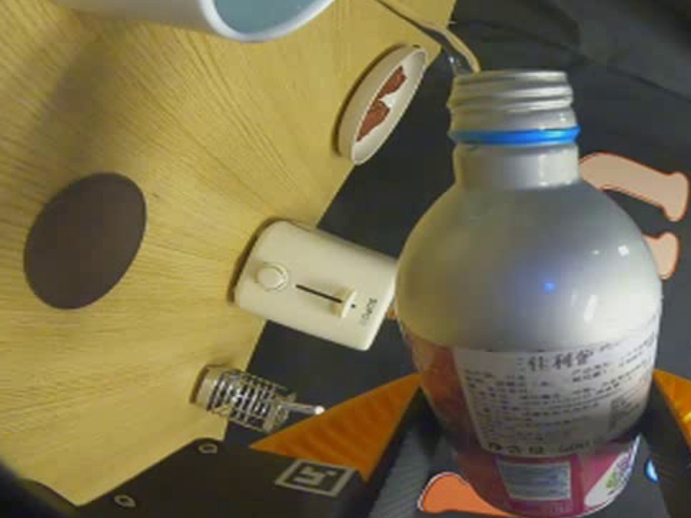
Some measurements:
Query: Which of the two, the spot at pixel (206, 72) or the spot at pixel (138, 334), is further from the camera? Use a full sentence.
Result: Given the spot at pixel (206, 72) and the spot at pixel (138, 334), the farther one from the lens is the spot at pixel (138, 334).
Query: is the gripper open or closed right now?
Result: closed around a bottle
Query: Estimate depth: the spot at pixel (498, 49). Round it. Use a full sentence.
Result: In this image, the depth of the spot at pixel (498, 49) is roughly 36 inches.
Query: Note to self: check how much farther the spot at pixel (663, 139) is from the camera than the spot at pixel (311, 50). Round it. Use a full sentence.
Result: The range offset of the spot at pixel (663, 139) beyond the spot at pixel (311, 50) is 18 inches.
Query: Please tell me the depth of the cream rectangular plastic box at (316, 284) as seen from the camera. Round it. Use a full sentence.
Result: The range from the camera to the cream rectangular plastic box at (316, 284) is 22 inches.
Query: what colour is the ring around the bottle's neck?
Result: the ring around the bottle's neck is blue.
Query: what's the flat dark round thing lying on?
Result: the wooden table
